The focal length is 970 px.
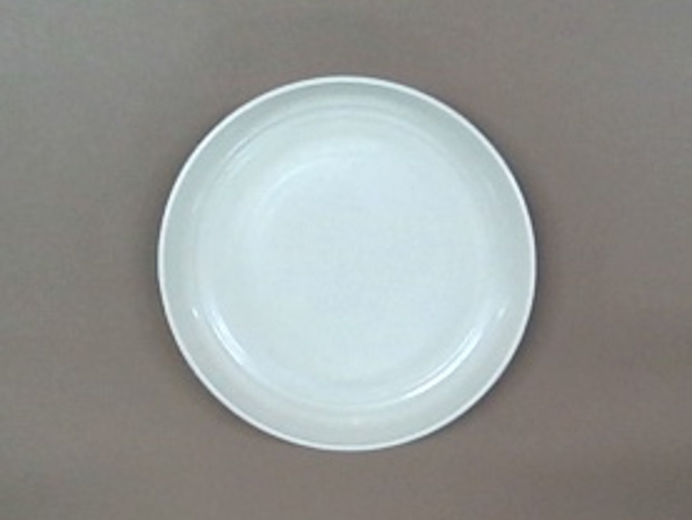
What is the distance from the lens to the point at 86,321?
0.550 meters

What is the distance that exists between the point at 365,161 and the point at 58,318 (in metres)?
0.193

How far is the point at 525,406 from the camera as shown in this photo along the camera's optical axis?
1.780 ft

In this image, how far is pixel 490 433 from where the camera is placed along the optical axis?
21.51 inches

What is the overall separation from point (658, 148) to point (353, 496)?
259 millimetres

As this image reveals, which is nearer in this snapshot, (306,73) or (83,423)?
(306,73)

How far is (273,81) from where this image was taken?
20.70 inches

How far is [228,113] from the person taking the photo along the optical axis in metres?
0.530

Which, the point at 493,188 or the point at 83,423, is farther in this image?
the point at 83,423

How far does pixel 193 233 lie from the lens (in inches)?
20.73

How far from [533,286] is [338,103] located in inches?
5.46

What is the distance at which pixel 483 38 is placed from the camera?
51.7 cm

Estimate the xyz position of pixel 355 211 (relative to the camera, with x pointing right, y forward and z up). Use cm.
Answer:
(0.6, 52.8, 2.5)

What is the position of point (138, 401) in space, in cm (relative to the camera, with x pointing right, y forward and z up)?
(-11.8, 55.5, -8.2)

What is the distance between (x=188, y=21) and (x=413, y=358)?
21.5cm

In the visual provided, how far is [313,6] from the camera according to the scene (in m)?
0.519

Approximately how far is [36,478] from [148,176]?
190mm

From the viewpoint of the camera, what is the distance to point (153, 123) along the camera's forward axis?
0.532 meters

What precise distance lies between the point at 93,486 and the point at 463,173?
27.9cm

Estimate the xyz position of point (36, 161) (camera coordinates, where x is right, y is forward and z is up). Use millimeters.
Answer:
(-166, 539, 52)
